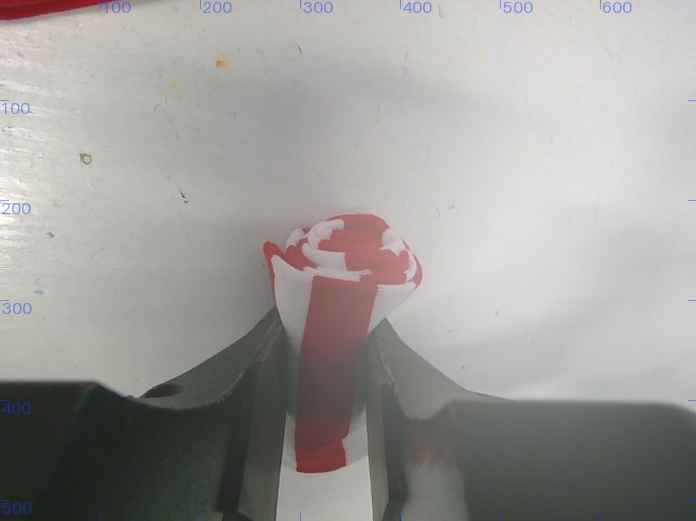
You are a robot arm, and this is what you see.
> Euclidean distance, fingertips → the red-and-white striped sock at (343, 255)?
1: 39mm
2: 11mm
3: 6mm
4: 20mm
1
